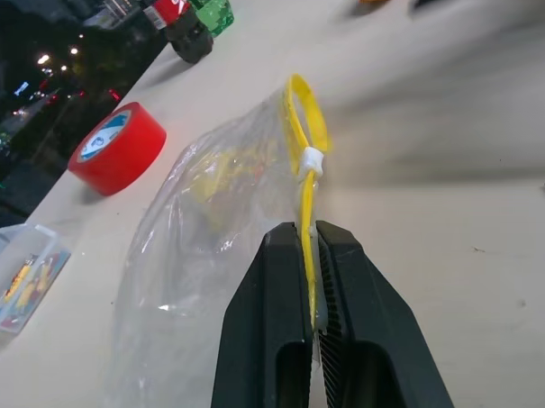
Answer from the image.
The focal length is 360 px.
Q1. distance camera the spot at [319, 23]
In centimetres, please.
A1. 37.4 cm

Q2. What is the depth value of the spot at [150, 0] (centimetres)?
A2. 46.1 cm

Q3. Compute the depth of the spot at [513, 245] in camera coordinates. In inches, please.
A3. 5.3 in

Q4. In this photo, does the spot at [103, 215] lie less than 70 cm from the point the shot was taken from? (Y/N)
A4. Y

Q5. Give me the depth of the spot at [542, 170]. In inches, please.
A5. 5.8 in

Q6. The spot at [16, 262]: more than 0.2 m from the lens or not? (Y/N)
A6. Y

